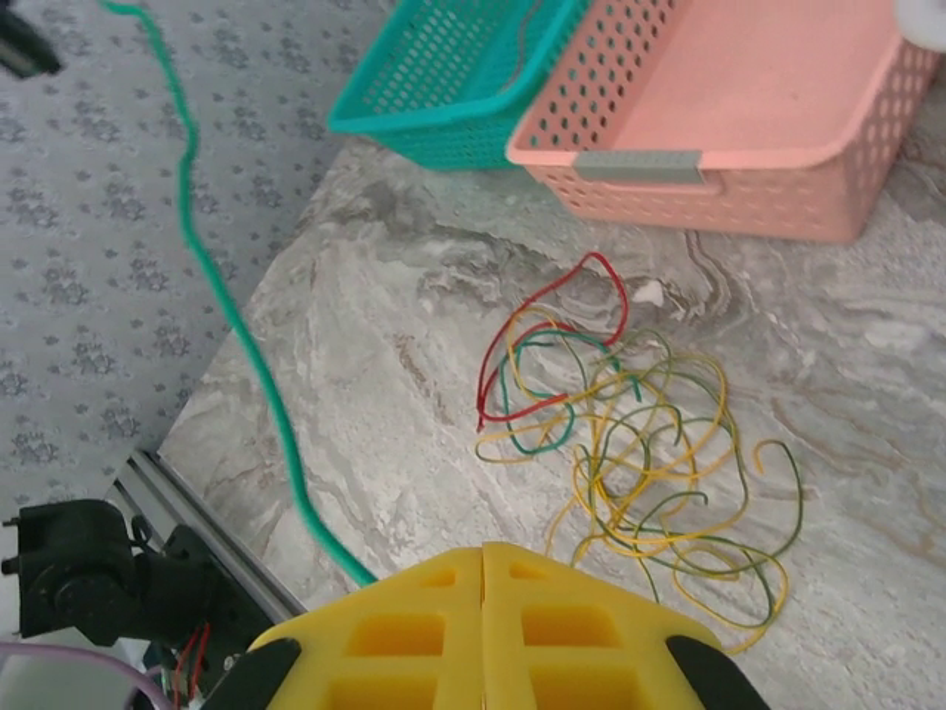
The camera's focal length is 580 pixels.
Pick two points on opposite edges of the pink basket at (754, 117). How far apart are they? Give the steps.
Real size ≈ 21.9 cm
Edges: (522, 120), (911, 120)
Apparent size = 911 - 522 = 389 px
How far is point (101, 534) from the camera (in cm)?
40.7
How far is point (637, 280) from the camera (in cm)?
37.8
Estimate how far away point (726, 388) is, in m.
0.310
